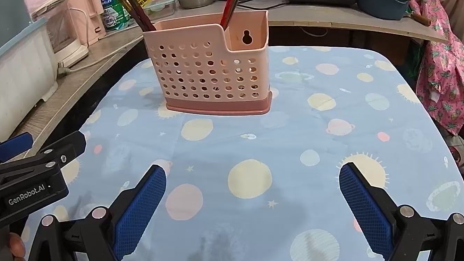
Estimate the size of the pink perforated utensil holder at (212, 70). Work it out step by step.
Real span ~ 15.8 cm
Edges: (205, 14), (210, 114)
Span in the image = sqrt((210 - 205)**2 + (114 - 14)**2) = 100 px
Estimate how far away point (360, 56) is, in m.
0.46
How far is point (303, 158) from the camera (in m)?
0.26
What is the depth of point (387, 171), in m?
0.22
